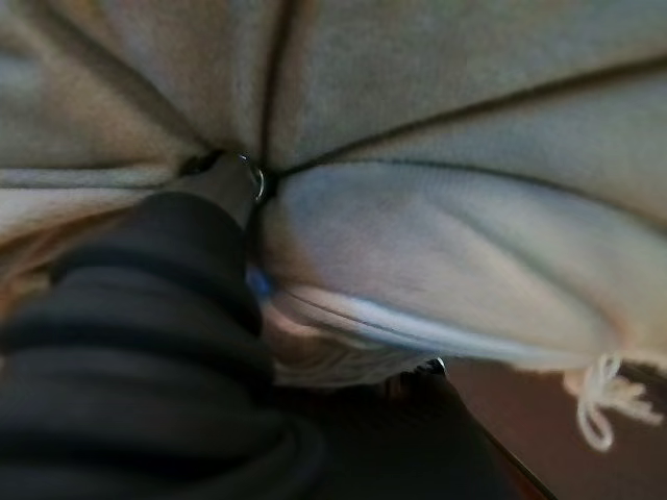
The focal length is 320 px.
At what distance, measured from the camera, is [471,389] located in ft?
3.17

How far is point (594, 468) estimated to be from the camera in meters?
0.65

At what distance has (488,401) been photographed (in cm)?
91.0
